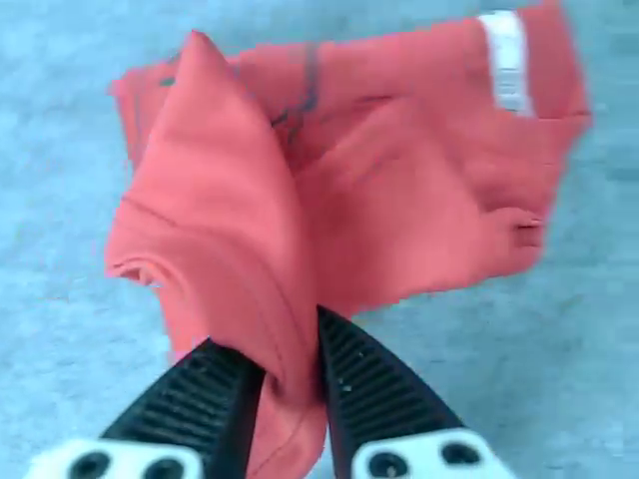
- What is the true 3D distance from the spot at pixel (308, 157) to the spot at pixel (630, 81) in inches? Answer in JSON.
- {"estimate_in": 5.8}
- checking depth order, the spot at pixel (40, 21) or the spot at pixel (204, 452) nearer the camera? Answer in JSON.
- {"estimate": "spot at pixel (204, 452)"}
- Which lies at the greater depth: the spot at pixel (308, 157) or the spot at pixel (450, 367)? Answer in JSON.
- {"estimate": "spot at pixel (450, 367)"}
